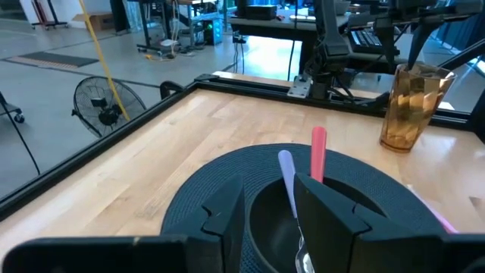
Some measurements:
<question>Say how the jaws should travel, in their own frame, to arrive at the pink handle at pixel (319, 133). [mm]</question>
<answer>84 mm to the right, 44 mm down and 198 mm forward</answer>
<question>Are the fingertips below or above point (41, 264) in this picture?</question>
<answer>above</answer>
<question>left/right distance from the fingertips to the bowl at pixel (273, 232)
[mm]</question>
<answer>24 mm to the right</answer>
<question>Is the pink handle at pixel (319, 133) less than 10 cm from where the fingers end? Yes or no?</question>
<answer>no</answer>
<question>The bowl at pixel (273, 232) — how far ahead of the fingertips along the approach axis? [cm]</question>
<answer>about 14.0 cm</answer>
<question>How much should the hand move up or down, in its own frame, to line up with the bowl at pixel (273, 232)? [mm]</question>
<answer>149 mm down</answer>
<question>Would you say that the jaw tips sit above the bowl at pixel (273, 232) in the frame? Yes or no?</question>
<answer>yes</answer>
